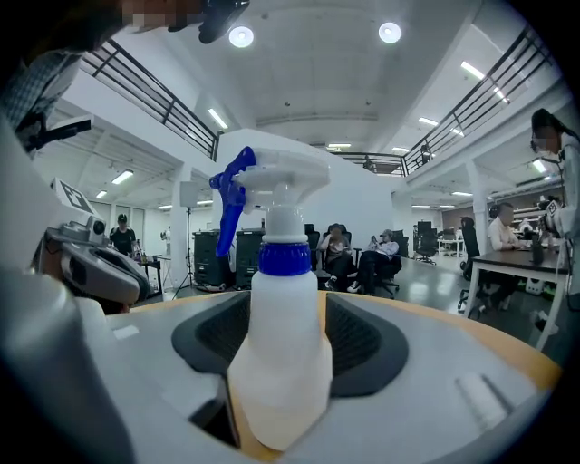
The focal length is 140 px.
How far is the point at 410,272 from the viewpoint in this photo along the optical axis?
6.932ft

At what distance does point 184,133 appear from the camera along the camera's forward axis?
198.2 centimetres

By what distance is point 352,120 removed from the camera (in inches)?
151.16

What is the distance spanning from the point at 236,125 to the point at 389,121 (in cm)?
508.7

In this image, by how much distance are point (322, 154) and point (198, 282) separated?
3157mm

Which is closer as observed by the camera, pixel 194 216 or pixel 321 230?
pixel 321 230

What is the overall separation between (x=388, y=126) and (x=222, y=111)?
5.418 metres

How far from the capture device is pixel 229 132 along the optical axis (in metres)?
2.767

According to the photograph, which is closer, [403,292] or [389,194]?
[403,292]

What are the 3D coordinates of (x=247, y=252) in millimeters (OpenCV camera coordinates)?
(-593, 300, 1861)

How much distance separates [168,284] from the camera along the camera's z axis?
180.7cm

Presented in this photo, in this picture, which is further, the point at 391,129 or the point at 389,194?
the point at 391,129

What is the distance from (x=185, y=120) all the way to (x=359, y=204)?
12.360 feet

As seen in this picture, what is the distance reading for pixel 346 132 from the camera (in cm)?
445.1

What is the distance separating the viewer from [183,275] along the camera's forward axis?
187.3 cm

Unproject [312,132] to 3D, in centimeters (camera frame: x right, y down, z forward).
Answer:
(86.4, -386.7, 468.6)

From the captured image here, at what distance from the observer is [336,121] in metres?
4.002
